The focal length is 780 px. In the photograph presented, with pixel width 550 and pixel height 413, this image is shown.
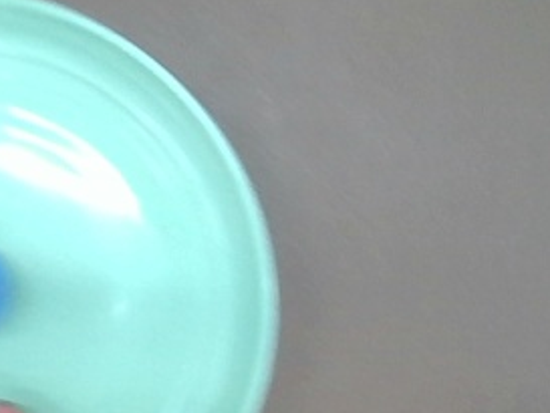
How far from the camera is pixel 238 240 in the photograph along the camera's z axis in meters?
0.26

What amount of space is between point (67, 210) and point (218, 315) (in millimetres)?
63

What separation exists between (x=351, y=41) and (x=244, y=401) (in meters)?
0.13

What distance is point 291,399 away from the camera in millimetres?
281

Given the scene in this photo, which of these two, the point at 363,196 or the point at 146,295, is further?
the point at 363,196

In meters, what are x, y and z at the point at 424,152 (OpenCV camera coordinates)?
(0.052, -0.018, 0.293)

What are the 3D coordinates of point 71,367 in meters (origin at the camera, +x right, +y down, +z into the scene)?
(-0.070, 0.055, 0.257)

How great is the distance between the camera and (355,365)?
0.29 m

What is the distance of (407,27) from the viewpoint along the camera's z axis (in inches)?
11.44

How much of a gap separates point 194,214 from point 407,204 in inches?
3.10

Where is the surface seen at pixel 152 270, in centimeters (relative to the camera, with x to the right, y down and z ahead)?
(-4.2, 2.2, 26.4)

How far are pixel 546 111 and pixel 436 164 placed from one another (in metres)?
0.05

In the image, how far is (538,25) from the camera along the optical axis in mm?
303

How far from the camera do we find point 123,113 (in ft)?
0.85

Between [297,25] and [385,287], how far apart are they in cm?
9.7

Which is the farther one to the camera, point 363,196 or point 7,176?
point 363,196

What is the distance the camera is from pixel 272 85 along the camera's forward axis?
0.28 m

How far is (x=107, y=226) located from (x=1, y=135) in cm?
4.6

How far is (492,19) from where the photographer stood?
298 mm

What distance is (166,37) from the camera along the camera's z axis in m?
0.27

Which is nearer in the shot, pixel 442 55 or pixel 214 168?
pixel 214 168
